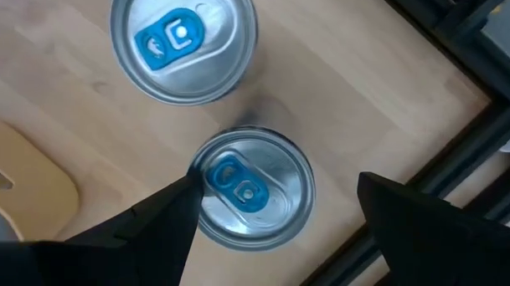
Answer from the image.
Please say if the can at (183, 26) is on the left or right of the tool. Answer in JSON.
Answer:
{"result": "left"}
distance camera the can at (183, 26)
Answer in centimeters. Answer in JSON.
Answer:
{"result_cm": 9.0}
